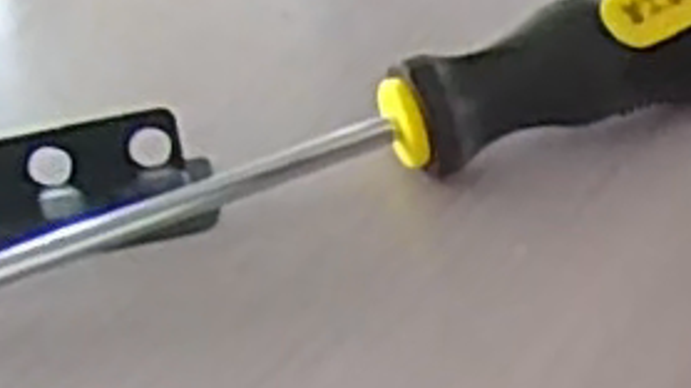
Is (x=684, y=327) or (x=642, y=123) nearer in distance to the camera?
(x=684, y=327)

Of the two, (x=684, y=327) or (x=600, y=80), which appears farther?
(x=600, y=80)

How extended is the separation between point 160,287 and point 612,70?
3.72 inches

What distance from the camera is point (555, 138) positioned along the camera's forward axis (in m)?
0.291

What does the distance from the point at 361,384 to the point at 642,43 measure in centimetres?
8.7

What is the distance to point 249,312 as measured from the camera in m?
0.263

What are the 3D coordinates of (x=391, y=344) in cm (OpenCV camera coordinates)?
(0.8, 2.6, 25.4)

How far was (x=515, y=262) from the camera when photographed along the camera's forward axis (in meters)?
0.268

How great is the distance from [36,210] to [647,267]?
121 millimetres

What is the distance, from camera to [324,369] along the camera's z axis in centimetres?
25.1

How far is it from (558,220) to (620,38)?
0.037m

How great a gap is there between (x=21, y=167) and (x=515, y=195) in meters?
0.099

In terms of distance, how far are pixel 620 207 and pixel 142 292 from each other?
9.0 centimetres

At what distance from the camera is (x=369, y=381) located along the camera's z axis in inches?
9.71

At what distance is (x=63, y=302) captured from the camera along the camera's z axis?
0.874ft

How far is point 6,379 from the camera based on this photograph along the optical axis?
255 mm

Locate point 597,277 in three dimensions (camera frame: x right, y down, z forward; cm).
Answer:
(4.5, 1.5, 26.3)

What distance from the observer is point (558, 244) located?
0.887 feet

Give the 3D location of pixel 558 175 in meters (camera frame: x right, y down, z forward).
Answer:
(0.041, -0.004, 0.286)

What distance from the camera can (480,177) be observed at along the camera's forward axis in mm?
286
